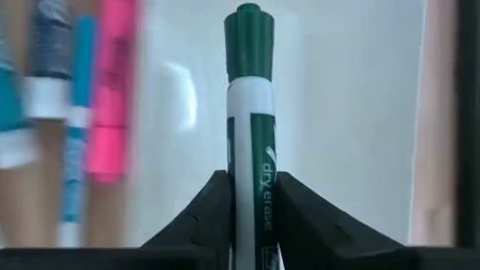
(1) sideways and vertical correction to aim the gripper at the white barrel @ (x=250, y=98)?
1) left 0.1 inches; up 1.2 inches
2) left 0.1 inches; down 1.2 inches
Solution: 1
(2) Does the end effector need a leftward or rightward shift to align with the white tray @ (x=355, y=98)?
1) right
2) left
Solution: 1
(3) if the hand moves 2.7 inches straight ahead, does it still fall short of the white tray @ (x=355, y=98)
1) No
2) Yes
Solution: 2
